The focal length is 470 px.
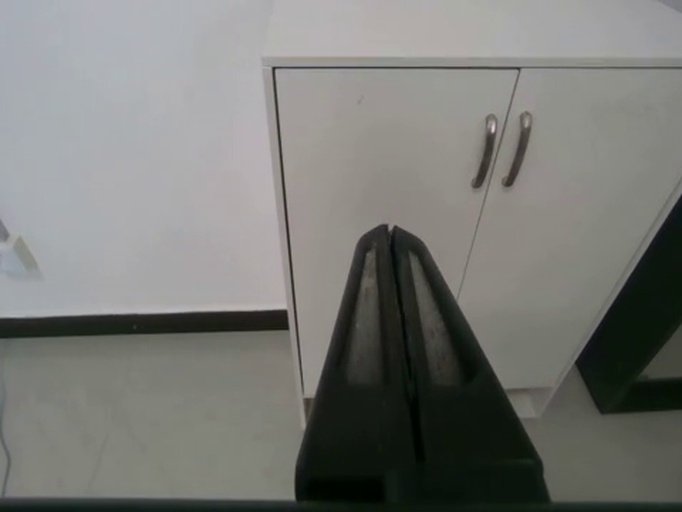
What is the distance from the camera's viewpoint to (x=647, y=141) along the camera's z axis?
0.54 m

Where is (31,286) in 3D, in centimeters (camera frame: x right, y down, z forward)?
(-68.3, 6.8, 103.2)

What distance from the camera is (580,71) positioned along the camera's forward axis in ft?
1.55

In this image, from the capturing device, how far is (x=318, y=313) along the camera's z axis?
698 mm

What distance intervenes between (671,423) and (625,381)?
26.2 cm

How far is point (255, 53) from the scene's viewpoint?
70.6 centimetres

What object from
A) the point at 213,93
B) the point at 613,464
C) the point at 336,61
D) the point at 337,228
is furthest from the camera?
the point at 613,464

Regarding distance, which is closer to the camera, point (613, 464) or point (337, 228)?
point (337, 228)

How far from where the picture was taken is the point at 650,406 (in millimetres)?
1057

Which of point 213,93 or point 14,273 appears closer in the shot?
point 213,93

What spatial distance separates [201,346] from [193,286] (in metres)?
0.17

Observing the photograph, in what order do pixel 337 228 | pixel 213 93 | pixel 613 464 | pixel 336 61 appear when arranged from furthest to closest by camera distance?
pixel 613 464 > pixel 213 93 > pixel 337 228 > pixel 336 61

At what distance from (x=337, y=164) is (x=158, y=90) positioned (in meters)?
0.40

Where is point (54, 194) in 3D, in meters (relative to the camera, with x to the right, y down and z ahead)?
(-0.531, -0.114, 0.867)

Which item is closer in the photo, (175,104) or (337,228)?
(337,228)

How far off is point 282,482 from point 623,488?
28.27 inches

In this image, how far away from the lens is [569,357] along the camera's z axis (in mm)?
845

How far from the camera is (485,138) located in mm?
509

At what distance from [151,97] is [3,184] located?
1.129 feet

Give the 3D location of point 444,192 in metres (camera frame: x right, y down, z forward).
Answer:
(0.125, -0.077, 0.562)

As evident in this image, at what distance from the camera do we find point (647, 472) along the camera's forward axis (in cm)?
97.5

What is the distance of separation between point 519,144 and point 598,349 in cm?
70.6

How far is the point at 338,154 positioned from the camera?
1.662ft
